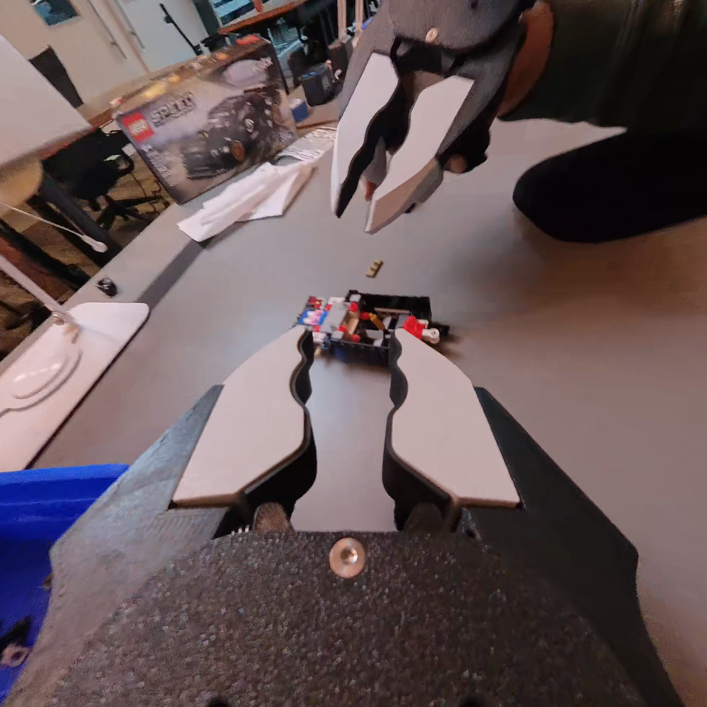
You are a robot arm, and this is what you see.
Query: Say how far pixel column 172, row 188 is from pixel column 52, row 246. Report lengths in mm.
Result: 3240 millimetres.
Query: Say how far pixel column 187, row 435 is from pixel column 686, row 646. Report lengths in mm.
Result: 205 millimetres.
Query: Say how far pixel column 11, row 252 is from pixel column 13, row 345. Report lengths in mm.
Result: 719 millimetres.
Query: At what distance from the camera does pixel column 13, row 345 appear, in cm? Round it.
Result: 183 centimetres.
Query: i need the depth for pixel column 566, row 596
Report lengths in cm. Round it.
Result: 5 centimetres.
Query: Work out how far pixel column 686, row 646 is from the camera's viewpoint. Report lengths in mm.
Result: 119 millimetres.
